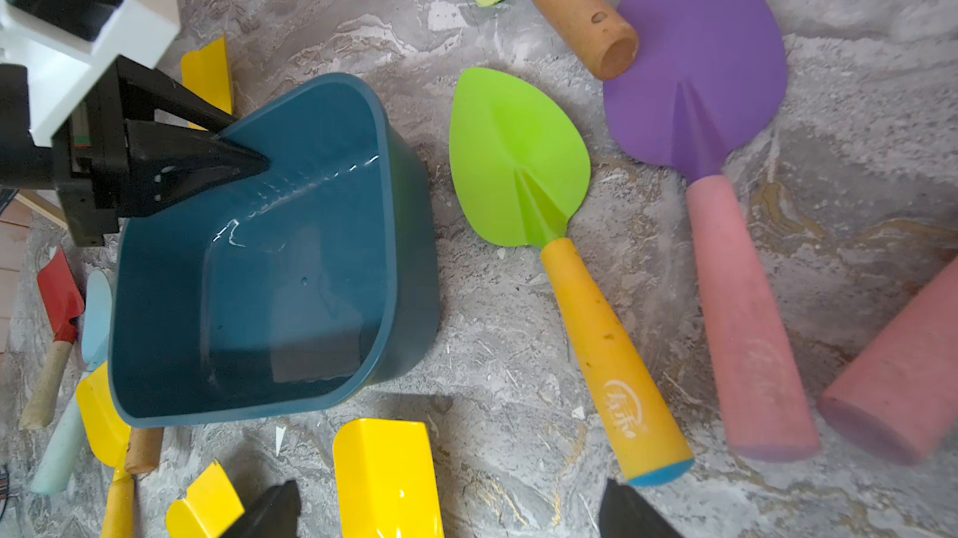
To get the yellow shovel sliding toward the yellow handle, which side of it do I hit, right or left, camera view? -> Left.
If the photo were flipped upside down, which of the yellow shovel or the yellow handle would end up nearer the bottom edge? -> The yellow handle.
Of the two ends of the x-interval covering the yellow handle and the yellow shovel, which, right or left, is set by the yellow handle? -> Right.
